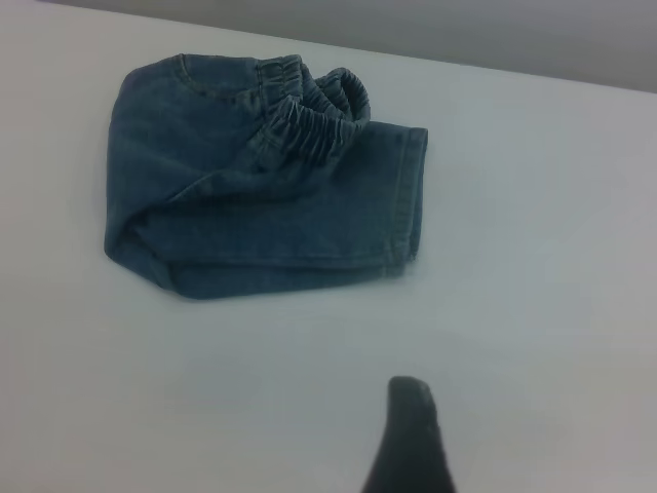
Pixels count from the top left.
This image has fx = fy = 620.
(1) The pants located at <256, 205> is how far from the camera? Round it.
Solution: Approximately 56cm.
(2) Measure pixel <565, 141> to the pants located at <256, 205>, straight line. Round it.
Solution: Roughly 35cm.
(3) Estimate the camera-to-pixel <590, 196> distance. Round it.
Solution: 62cm from the camera.
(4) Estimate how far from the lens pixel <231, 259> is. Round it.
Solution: About 53cm.
